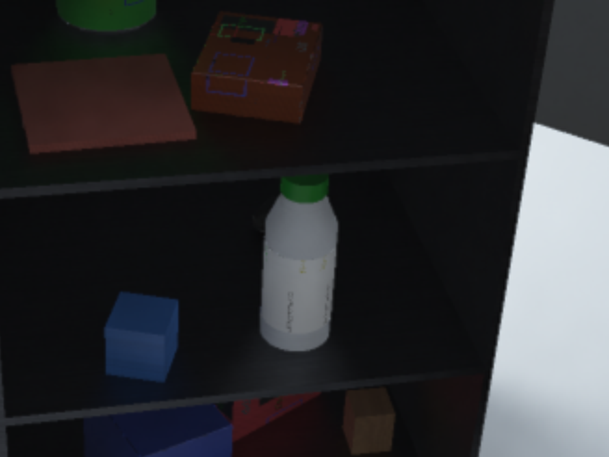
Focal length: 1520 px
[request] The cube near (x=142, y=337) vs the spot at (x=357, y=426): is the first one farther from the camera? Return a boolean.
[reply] false
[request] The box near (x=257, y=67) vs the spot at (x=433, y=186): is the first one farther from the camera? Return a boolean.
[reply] false
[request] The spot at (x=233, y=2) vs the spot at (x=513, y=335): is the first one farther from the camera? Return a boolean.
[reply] false
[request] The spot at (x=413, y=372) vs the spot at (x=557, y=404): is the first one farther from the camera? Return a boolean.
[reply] false
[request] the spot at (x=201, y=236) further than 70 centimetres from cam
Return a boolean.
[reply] true
